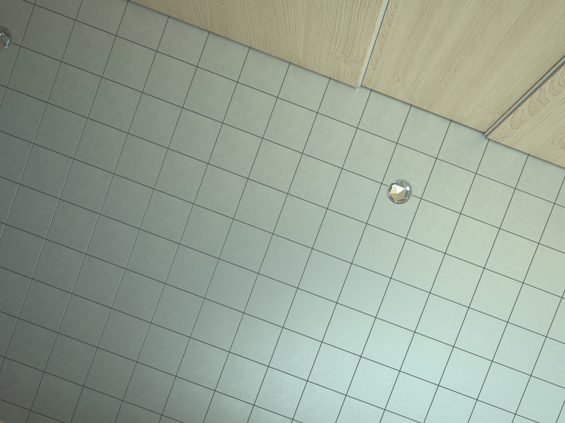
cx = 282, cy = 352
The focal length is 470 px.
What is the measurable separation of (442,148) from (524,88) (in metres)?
0.72

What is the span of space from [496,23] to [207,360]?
108 inches

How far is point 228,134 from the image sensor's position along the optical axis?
3553 millimetres

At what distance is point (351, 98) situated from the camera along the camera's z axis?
354cm

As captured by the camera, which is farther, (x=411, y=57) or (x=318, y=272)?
(x=318, y=272)

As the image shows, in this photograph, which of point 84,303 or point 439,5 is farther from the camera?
point 84,303

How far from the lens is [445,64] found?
2.96m

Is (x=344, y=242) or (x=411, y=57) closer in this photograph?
(x=411, y=57)

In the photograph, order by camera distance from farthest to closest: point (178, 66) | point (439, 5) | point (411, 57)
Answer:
1. point (178, 66)
2. point (411, 57)
3. point (439, 5)

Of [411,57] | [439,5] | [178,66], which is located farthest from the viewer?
[178,66]

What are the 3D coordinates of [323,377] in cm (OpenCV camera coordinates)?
(32, 20, 364)

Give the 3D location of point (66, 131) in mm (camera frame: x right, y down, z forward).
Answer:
(-1636, -1670, 3549)

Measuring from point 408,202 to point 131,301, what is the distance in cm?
225

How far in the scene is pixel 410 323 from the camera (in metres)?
3.62

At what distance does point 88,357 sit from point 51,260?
79cm

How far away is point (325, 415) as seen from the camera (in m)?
3.66

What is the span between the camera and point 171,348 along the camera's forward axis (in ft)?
11.9

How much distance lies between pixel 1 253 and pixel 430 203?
130 inches

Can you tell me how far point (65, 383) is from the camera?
3.64m

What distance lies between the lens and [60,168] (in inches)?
140

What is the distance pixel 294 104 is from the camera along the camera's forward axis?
3.54 meters

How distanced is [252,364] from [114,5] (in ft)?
9.47

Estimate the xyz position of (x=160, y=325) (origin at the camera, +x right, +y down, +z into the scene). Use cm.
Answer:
(-94, -20, 362)
